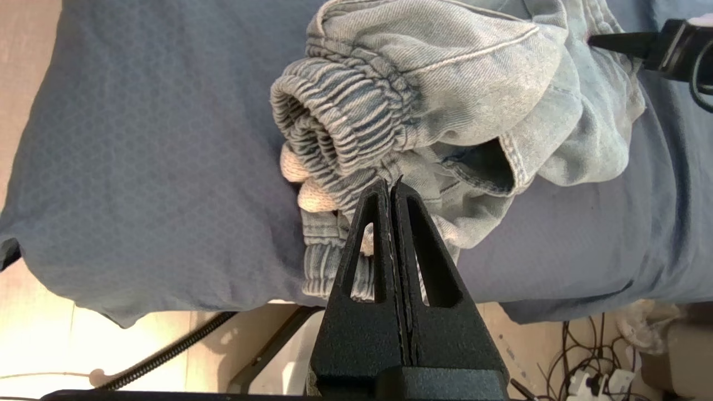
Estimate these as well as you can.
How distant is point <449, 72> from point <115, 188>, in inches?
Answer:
about 8 inches
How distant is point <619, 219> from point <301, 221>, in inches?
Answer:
about 15 inches
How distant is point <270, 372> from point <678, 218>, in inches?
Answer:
about 24 inches
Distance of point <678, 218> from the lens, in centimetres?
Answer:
about 48 centimetres
